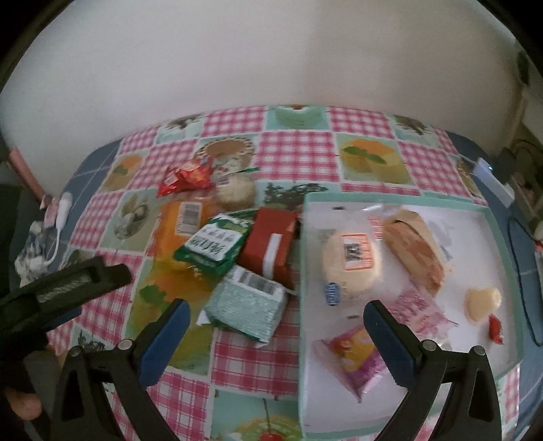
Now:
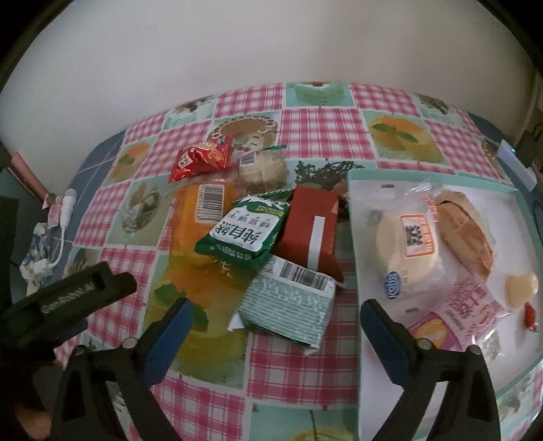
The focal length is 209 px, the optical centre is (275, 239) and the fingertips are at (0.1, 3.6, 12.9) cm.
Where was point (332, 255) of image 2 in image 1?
[284, 266]
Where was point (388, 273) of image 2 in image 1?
[328, 284]
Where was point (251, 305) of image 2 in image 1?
[215, 303]
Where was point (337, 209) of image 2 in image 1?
[294, 228]
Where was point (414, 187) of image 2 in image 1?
[365, 208]
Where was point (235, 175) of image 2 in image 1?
[213, 194]
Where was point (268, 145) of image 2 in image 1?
[245, 167]
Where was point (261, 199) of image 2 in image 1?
[230, 218]
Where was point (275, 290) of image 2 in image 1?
[233, 293]
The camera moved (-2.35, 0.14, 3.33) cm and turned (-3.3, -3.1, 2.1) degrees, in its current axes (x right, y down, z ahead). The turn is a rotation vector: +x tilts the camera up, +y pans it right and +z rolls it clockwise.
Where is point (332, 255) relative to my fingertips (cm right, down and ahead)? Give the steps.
In image 1: (284, 266)
Lens distortion: small
With the camera's turn undone = (284, 266) rotated by (3.3, 3.1, -2.1) degrees = (296, 253)
Shift in x = 296 - 332 = -36 px
Pixels from centre = 296 - 275 = 21 px
Depth = (focal length * move right - pixels from centre * move ahead) / shift = (209 * (-2.35) - 21 * 3.33) / (-36) = (-491.15 - 69.93) / (-36) = -561.08 / (-36) = 15.6 cm
Right of the camera = (x - centre x) * depth / focal length = (332 - 275) * 15.6 / 209 = 4.3 cm
Down from the camera = (y - centre y) * depth / focal length = (255 - 239) * 15.6 / 209 = 1.2 cm
From the fingertips = (right, down, depth) - fingertips = (4.3, 1.2, 15.6) - (0.1, 3.6, 12.9) = (4.2, -2.4, 2.7) cm
Would closing now pinch that exact spot? no
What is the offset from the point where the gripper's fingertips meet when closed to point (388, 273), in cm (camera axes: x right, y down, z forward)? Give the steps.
In image 1: (328, 284)
Lens distortion: too large to triangulate
Depth by eye ≈ 12.2 cm
Right of the camera ≈ 7.4 cm
Down from the camera ≈ 2.2 cm
From the fingertips = (right, down, depth) - fingertips = (7.4, 2.2, 12.2) - (0.1, 3.6, 12.9) = (7.3, -1.4, -0.7) cm
Would closing now pinch that exact spot? no
